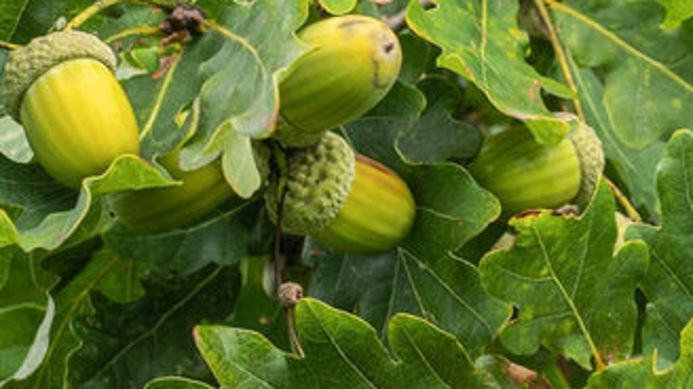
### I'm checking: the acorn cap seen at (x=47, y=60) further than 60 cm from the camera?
no

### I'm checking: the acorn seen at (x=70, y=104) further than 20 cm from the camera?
yes

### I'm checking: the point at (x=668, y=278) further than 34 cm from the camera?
yes

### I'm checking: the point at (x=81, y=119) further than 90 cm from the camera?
no

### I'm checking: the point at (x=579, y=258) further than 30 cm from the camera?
yes

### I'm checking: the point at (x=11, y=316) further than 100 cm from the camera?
no

